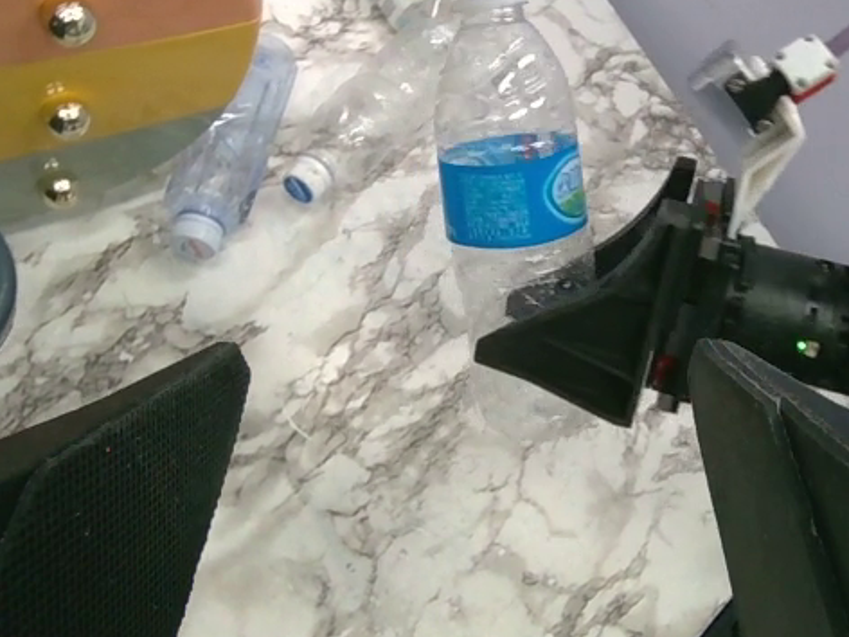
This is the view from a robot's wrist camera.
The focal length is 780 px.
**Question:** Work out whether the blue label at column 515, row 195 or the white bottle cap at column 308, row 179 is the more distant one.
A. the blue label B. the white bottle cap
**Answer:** B

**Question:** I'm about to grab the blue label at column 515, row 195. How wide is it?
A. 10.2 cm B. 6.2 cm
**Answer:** B

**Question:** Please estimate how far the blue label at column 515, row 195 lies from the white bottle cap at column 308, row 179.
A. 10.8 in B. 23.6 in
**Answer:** A

